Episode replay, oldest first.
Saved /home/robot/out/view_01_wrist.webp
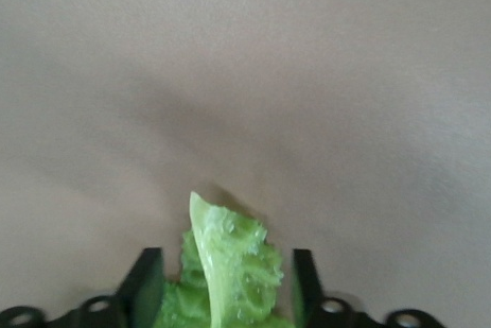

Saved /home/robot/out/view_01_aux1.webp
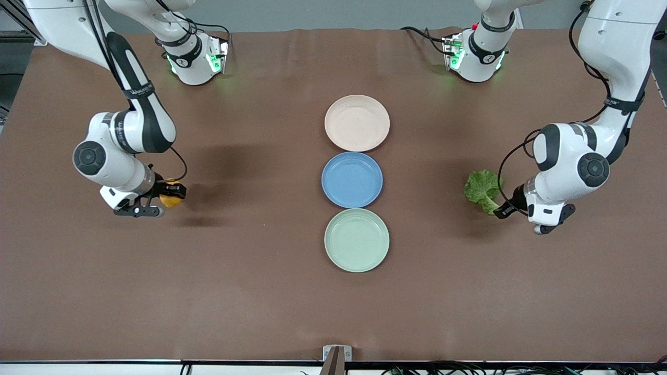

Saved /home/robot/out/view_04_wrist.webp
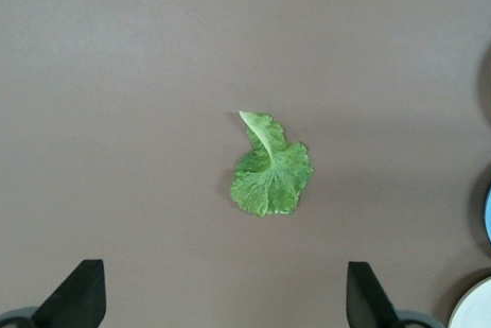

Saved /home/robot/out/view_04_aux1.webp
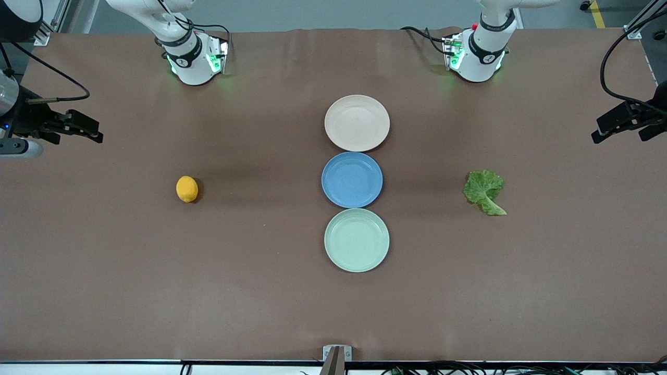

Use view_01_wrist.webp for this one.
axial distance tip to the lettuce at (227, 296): 4 centimetres
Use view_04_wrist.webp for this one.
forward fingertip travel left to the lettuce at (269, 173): 44 centimetres
